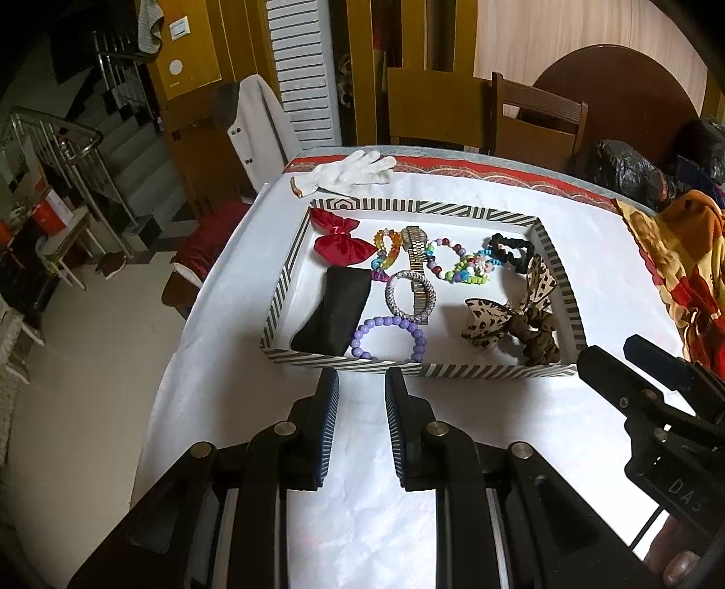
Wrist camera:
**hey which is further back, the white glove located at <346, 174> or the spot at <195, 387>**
The white glove located at <346, 174>

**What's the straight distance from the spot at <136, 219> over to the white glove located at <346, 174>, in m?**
2.066 m

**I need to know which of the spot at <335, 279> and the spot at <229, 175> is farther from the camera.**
The spot at <229, 175>

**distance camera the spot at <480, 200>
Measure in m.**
0.409 m

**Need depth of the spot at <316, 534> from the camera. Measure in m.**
0.175 m

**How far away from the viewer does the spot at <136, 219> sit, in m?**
1.532 m

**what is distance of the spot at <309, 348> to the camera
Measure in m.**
0.253 m

